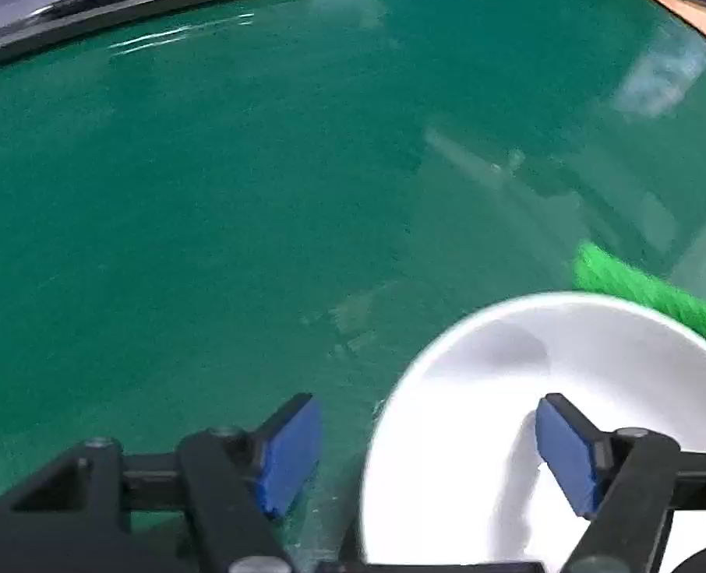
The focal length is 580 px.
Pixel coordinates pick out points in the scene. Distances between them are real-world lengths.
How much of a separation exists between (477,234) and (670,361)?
9.9cm

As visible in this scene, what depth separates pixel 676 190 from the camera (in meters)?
0.255

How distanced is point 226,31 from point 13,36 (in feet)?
0.410

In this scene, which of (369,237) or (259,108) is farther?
(259,108)

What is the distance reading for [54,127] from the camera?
236 mm

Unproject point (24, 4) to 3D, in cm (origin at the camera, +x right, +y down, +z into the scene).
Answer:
(-20.5, -16.5, 27.9)

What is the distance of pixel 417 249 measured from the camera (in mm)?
214

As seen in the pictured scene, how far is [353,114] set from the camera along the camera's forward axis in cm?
25.8

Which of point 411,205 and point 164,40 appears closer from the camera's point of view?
point 411,205

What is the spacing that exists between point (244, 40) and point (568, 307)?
229 millimetres

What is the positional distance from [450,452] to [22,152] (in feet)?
0.714

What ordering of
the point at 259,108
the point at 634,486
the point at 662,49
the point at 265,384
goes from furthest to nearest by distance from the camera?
the point at 662,49 > the point at 259,108 > the point at 265,384 > the point at 634,486

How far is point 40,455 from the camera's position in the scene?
0.504ft

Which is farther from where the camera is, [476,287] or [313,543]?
[476,287]

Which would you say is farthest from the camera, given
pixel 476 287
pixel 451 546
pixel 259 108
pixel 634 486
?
pixel 259 108

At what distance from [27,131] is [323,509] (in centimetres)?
21.1

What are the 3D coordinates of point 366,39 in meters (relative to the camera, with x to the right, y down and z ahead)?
(0.005, -0.136, 0.300)

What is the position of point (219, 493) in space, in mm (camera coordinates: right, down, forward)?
(-20, 31, 81)

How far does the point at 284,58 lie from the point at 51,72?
0.127m

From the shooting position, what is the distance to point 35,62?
0.265 metres

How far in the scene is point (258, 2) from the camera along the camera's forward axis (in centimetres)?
31.5

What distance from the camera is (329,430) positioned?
169 millimetres

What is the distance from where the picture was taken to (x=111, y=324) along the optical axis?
7.19 inches
